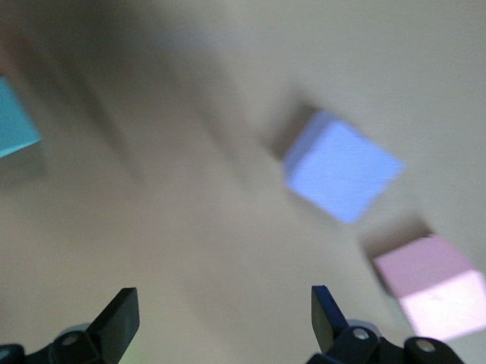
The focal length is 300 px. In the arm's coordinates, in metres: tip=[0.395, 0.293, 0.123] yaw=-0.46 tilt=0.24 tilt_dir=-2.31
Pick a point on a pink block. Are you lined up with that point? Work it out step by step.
Pink block: at (437, 287)
Spot straight below the gripper: (240, 201)
Gap right in the image ≈ 0.164 m
Gap up in the image ≈ -0.052 m
Image right, in the arm's axes = (cos(yaw), sin(yaw)) = (cos(-0.46), sin(-0.46)) = (0.896, -0.444)
Image up, in the arm's axes = (-sin(yaw), cos(yaw)) = (0.444, 0.896)
Move = gap right · image right + gap up · image up = 0.164 · (0.896, -0.444) + (-0.052) · (0.444, 0.896) = (0.124, -0.119) m
New position = tip + move = (0.395, 0.293) + (0.124, -0.119) = (0.519, 0.174) m
Distance to move = √(0.124² + (-0.119)²) = 0.172 m
Lined up (within 0.02 m)? 0.172 ≥ 0.02, so no
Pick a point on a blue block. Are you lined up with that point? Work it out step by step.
Blue block: at (339, 171)
Spot straight below the gripper: (240, 201)
Gap right in the image ≈ 0.074 m
Gap up in the image ≈ 0.048 m
Image right, in the arm's axes = (cos(yaw), sin(yaw)) = (cos(-0.46), sin(-0.46)) = (0.896, -0.444)
Image up, in the arm's axes = (-sin(yaw), cos(yaw)) = (0.444, 0.896)
Move = gap right · image right + gap up · image up = 0.074 · (0.896, -0.444) + 0.048 · (0.444, 0.896) = (0.088, 0.010) m
New position = tip + move = (0.395, 0.293) + (0.088, 0.010) = (0.483, 0.303) m
Distance to move = √(0.088² + 0.010²) = 0.089 m
Lined up (within 0.02 m)? 0.089 ≥ 0.02, so no
